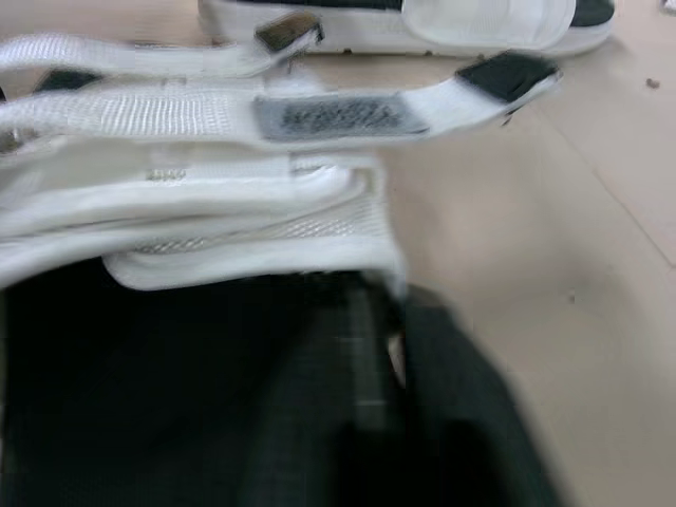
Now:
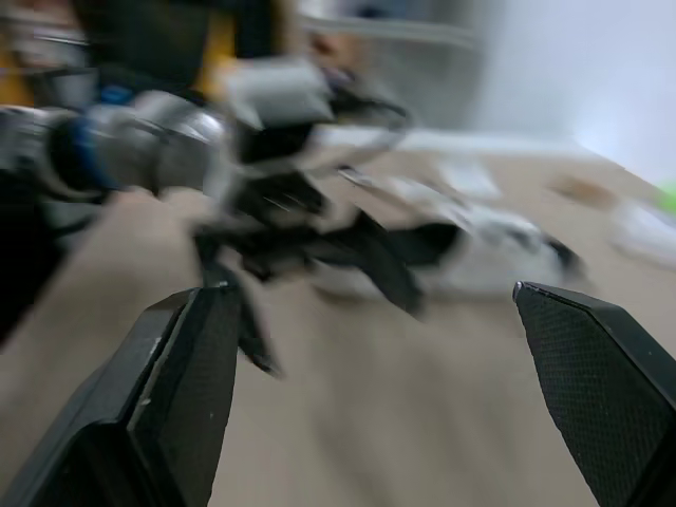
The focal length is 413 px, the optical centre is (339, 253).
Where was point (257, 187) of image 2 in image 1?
out of view
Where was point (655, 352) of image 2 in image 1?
on the gripper
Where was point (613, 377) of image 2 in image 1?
on the gripper
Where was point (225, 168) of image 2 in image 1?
out of view
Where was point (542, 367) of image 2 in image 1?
on the gripper
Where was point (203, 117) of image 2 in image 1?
out of view
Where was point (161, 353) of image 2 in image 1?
on the gripper
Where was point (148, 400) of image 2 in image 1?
on the gripper
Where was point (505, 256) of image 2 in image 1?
out of view
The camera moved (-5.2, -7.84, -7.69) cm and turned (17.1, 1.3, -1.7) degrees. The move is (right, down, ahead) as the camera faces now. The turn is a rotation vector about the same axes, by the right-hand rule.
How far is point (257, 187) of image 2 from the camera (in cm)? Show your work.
Match in image 1: out of view, so can't triangulate
Estimated depth: about 21.6 cm
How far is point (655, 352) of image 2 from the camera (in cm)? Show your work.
Match in image 1: it moves with the camera, so can't triangulate
Estimated depth: about 6.6 cm
